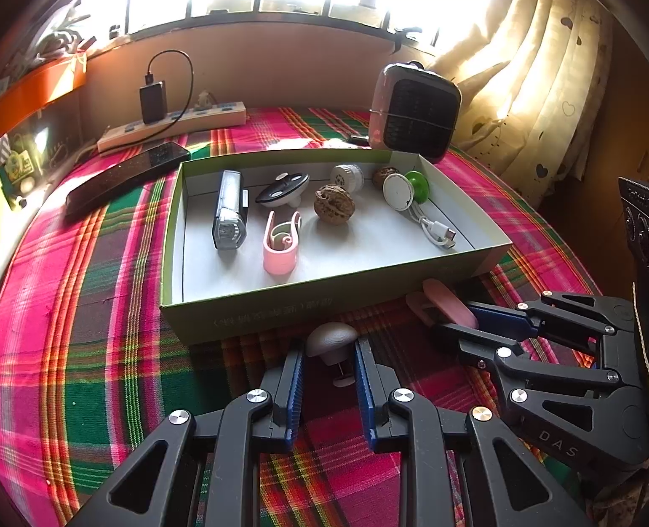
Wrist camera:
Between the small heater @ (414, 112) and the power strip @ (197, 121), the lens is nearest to the small heater.
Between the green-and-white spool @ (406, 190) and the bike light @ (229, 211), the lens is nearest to the bike light.
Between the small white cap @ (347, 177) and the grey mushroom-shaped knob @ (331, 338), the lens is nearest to the grey mushroom-shaped knob.
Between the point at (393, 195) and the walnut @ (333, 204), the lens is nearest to the walnut @ (333, 204).
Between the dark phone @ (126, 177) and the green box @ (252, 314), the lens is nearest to the green box.
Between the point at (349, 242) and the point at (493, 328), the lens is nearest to the point at (493, 328).
